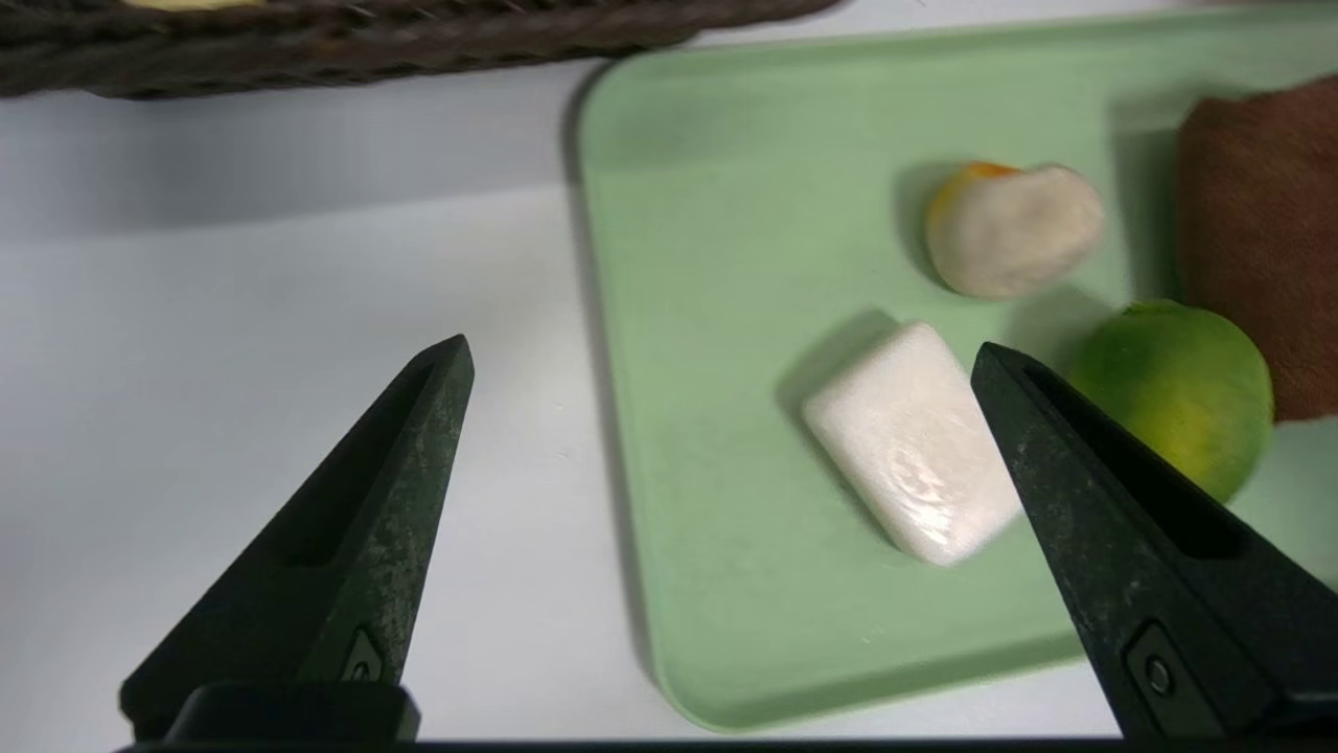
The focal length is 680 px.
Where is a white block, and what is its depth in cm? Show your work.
Location: (894, 419)
Edges: (859, 360), (991, 539)
Span in pixels = √((991 − 859)² + (539 − 360)²) = 222 px
Real span ≈ 8.7 cm
Depth = focal length × real span / span in pixels = 680 × 8.7 / 222 = 26.6 cm
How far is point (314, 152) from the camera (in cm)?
26.0
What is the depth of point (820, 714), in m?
0.27
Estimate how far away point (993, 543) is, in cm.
28.8
